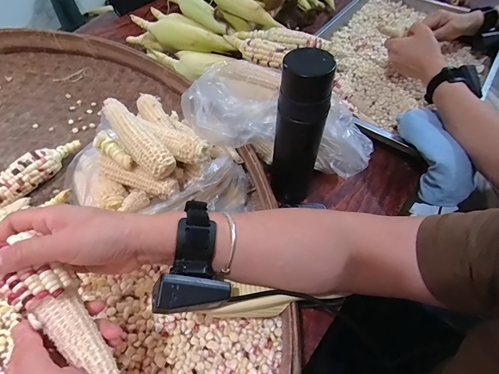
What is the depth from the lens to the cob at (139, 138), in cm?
38.9
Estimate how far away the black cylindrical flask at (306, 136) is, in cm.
41.9
